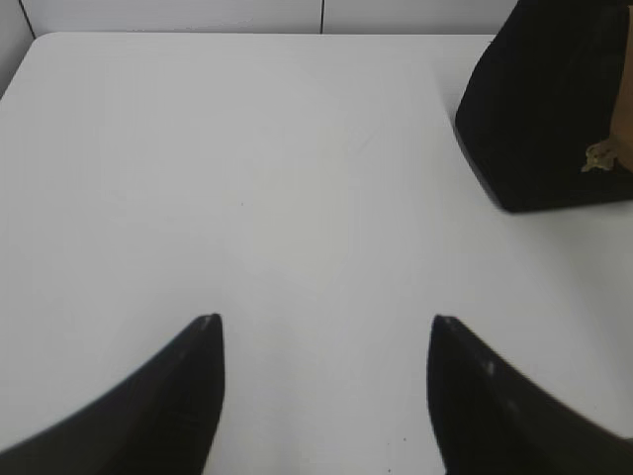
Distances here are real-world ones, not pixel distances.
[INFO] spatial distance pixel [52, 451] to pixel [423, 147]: 43.8 centimetres.
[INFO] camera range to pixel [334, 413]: 29.1 centimetres.
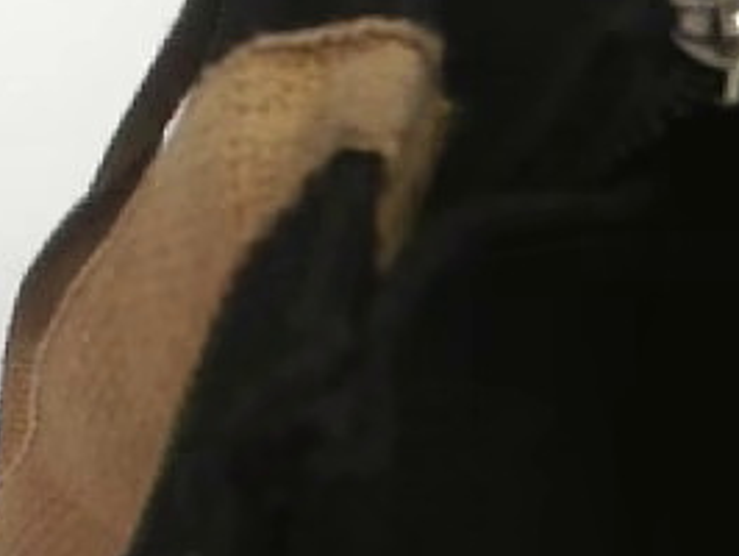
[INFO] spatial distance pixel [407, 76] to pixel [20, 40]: 51.3 centimetres.
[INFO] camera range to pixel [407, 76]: 10.0 centimetres.
